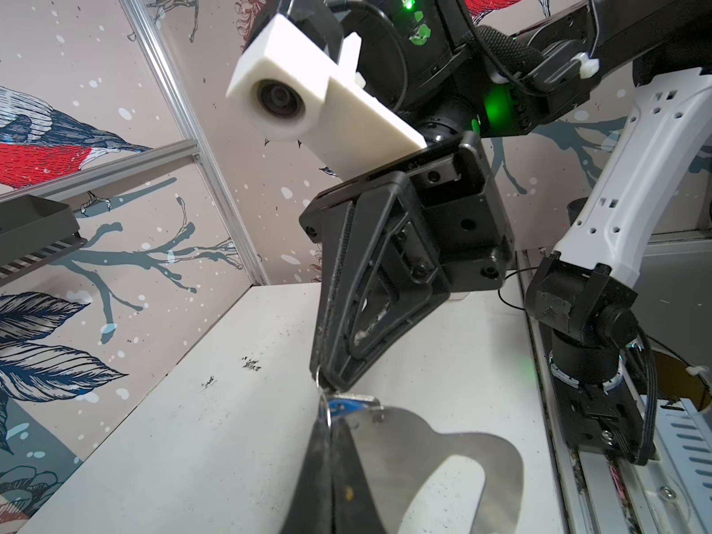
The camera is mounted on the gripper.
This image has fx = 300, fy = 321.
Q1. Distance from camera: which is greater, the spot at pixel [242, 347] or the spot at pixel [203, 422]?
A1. the spot at pixel [242, 347]

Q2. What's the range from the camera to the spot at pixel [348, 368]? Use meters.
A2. 0.123 metres

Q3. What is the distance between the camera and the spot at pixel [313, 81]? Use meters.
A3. 0.107 metres

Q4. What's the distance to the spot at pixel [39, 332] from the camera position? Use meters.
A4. 0.491 metres

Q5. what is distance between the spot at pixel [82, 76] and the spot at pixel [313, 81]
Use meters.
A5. 0.779 metres

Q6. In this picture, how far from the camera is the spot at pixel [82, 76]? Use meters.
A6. 0.563 metres

